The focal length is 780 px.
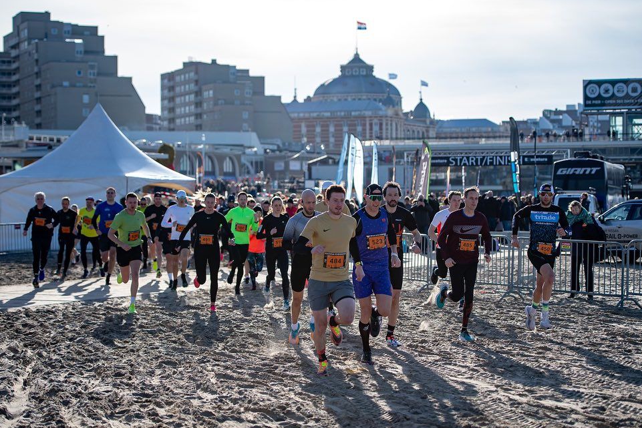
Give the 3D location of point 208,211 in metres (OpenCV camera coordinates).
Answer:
(-1.71, -0.04, 11.90)

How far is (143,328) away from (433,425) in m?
5.48

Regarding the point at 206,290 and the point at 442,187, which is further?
the point at 442,187

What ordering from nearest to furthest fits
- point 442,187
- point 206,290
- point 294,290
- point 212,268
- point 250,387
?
point 250,387, point 294,290, point 212,268, point 206,290, point 442,187

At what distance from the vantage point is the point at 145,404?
21.9 ft

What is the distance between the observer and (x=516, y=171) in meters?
27.9

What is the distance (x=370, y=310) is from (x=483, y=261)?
10.0 m

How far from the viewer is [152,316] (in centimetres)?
1131

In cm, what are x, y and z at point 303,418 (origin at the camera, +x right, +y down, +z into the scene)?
(-14, 162, 616)

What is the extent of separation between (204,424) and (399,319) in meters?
5.32

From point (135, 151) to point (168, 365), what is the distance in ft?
56.6

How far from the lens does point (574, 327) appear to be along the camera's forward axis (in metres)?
10.3

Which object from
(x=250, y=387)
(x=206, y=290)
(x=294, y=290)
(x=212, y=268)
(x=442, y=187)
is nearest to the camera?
(x=250, y=387)

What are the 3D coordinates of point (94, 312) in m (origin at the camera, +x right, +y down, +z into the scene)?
(-3.37, 1.46, 11.72)

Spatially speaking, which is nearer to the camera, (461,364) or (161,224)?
(461,364)

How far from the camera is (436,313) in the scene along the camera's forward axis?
1159 centimetres

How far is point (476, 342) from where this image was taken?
929 centimetres

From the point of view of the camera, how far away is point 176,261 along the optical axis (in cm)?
1401

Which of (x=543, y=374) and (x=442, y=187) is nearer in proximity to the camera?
(x=543, y=374)

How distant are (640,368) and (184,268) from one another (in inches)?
340

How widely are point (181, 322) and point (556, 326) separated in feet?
16.7

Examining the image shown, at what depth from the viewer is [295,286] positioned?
347 inches

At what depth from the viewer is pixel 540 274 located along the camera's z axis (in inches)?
405
